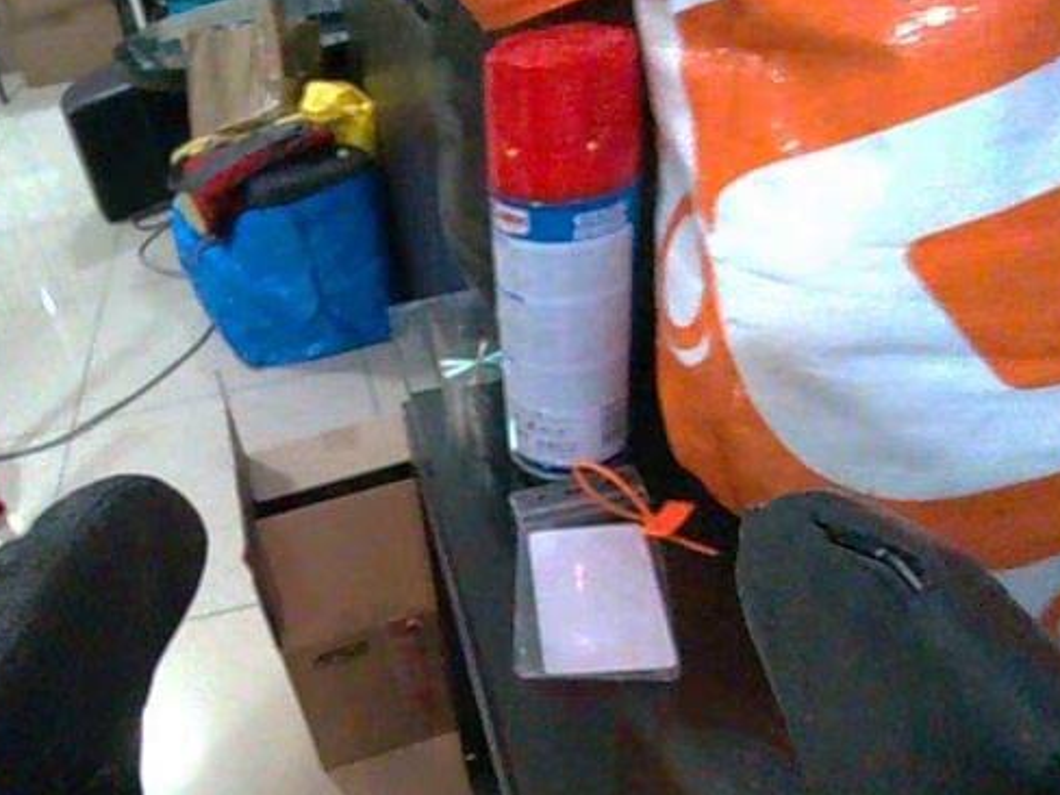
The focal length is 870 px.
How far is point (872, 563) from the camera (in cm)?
7.7
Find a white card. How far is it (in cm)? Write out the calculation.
Location: (602, 617)
Endpoints: (538, 610), (663, 595)
Apparent size = √((663 - 538)² + (610 - 595)²) = 126 px
Actual size ≈ 5.4 cm
Depth = focal length · actual size / apparent size = 870 · 5.4 / 126 = 37.3 cm
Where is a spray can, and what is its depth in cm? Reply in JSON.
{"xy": [565, 129], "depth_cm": 32.6}
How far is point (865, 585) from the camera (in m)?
0.076
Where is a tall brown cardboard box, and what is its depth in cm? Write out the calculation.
Location: (333, 513)
Endpoints: (318, 438), (372, 755)
Apparent size = √((372 - 318)² + (755 - 438)²) = 322 px
Actual size ≈ 36.9 cm
Depth = focal length · actual size / apparent size = 870 · 36.9 / 322 = 99.7 cm
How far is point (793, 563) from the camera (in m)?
0.088
